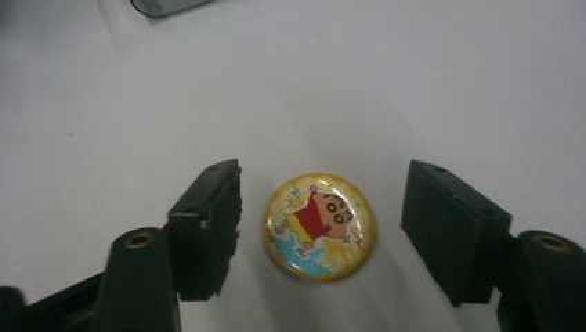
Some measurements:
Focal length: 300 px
Let's figure out how wide the round badge near (319, 231) is. Answer in inches. Reply in plain English.
=> The span of the round badge near (319, 231) from edge to edge is 1.7in.
The round badge near (319, 231) is how far from the camera (inches)? Reply in plain English.
=> The scene depth at the round badge near (319, 231) is 4.6in.
